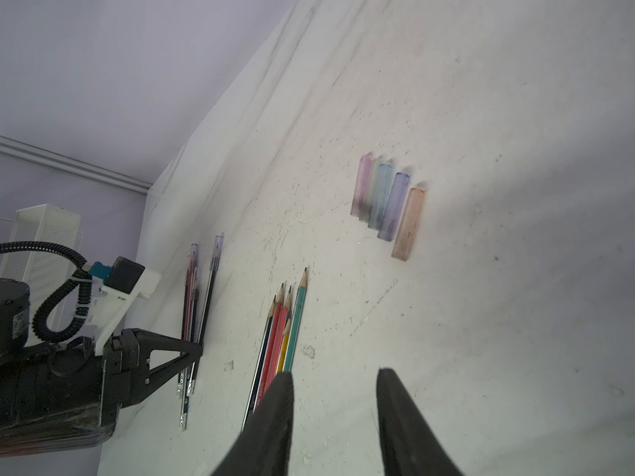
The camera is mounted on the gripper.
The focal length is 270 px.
forward TCP travel left to the pencil @ (303,283) (mm) = 135
the pencil @ (303,283) offset left or right of the gripper (mm) = left 27
